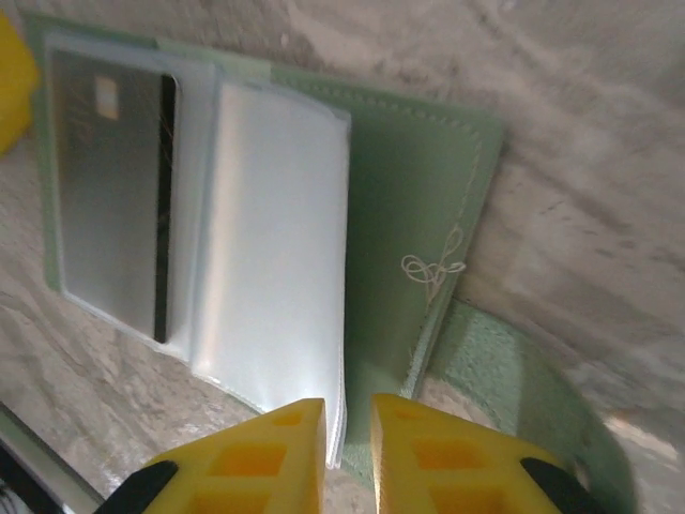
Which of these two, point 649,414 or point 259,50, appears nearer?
point 649,414

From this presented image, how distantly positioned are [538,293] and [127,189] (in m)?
0.120

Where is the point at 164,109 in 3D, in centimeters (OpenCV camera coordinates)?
(-4.9, -4.1, 11.4)

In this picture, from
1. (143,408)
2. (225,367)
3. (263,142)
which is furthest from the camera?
(143,408)

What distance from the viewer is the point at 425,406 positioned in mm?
83

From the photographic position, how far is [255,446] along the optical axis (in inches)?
2.81

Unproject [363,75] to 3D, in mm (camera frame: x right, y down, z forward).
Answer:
(5, -42, 97)

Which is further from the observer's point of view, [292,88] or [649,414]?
[292,88]

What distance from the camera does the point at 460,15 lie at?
8.4 cm

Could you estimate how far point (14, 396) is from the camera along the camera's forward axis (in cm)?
23.7

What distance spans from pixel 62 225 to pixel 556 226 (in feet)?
0.538

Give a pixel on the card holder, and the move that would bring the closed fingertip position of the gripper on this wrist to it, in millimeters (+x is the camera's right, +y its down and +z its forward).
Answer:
(412,203), offset (15, -48, 2)

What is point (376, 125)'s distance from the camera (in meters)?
0.096

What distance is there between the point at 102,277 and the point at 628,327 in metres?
0.157

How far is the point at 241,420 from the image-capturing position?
14.6 cm

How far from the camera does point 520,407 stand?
0.095 metres

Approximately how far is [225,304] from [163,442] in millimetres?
90

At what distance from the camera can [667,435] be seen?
8.4 centimetres
